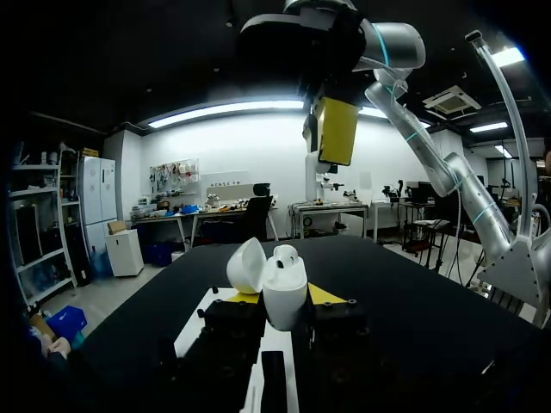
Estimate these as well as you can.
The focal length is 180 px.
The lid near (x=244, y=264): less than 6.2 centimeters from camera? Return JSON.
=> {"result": false}
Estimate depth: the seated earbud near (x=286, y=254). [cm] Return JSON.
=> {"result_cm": 11.6}
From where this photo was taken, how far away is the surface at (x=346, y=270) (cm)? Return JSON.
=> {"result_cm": 40.9}
